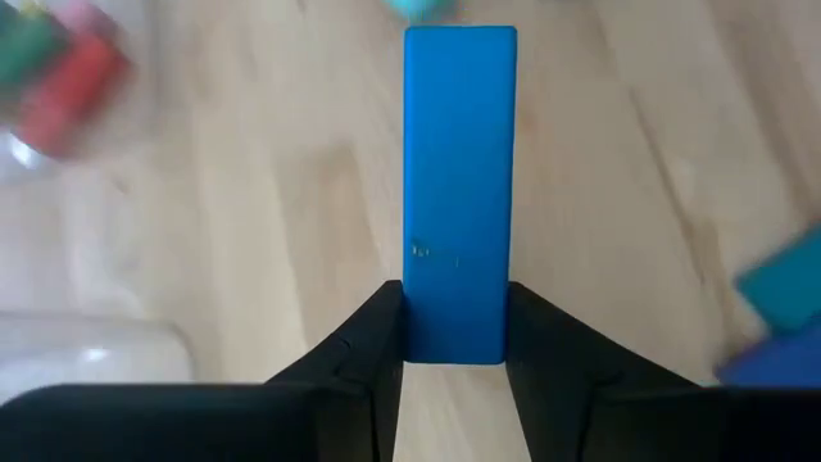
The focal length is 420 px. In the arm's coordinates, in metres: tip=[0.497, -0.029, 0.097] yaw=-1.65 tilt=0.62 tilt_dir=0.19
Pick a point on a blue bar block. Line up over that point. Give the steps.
Blue bar block: at (458, 167)
Spot straight below the gripper: (452, 308)
Error right in the image ≈ 0.005 m
Error up in the image ≈ 0.028 m
Image right, in the arm's axes = (cos(yaw), sin(yaw)) = (cos(-1.65), sin(-1.65)) = (-0.079, -0.997)
Image up, in the arm's axes = (-sin(yaw), cos(yaw)) = (0.997, -0.079)
Move = error right × image right + error up × image up = 0.005 × (-0.079, -0.997) + 0.028 × (0.997, -0.079) = (0.028, -0.007) m
Target = tip + move = (0.497, -0.029) + (0.028, -0.007) = (0.525, -0.036) m
Distance to move = √(0.028² + (-0.007)²) = 0.029 m
Lined up before moving (within 0.02 m)? 0.029 ≥ 0.02, so no
